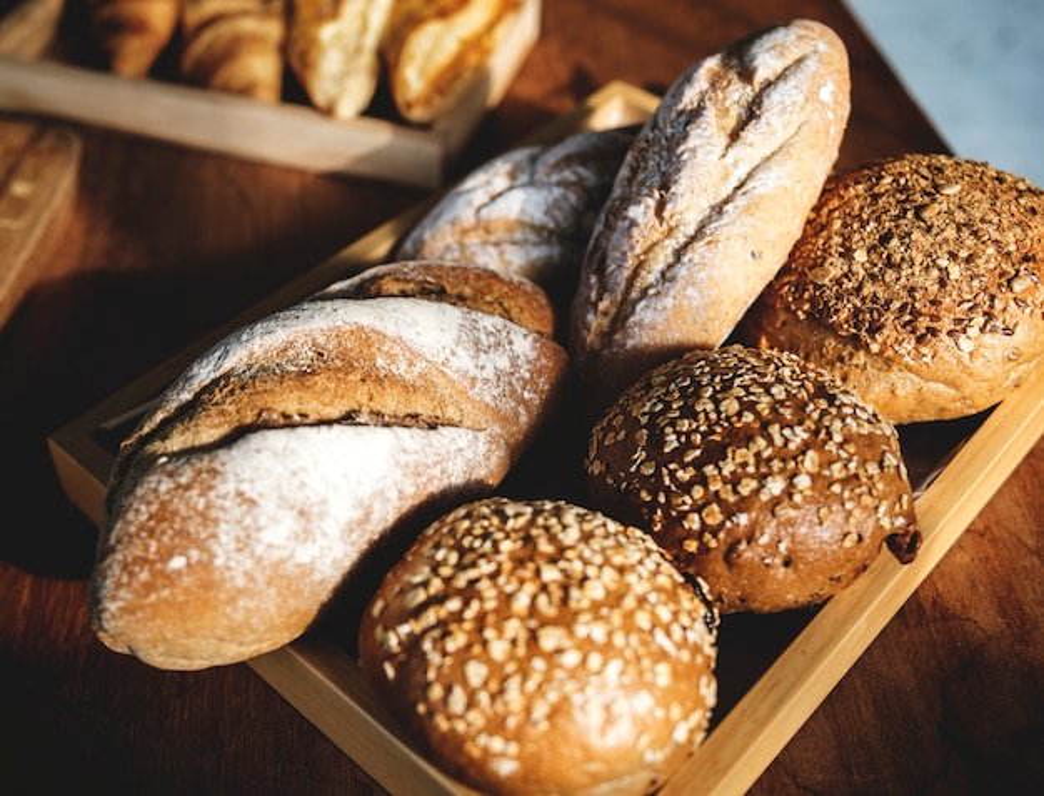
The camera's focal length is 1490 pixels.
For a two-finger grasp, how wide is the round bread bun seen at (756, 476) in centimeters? I'd say 10.5 centimetres.
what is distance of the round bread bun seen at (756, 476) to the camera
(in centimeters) I'd say 45.8 centimetres.
